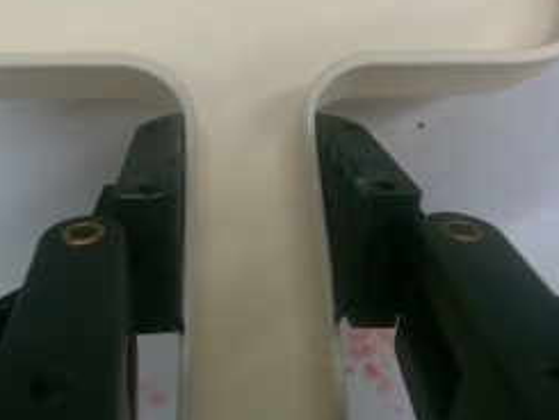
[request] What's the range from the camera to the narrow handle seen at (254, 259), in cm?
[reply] 9.7 centimetres.
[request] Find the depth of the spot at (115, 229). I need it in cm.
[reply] 6.3 centimetres.
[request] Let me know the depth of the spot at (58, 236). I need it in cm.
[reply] 6.1 centimetres.
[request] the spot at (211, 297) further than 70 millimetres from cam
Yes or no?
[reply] Yes.
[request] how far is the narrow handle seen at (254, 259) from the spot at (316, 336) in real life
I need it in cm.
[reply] 1.8 centimetres.
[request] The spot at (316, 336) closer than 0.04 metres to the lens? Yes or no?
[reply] No.
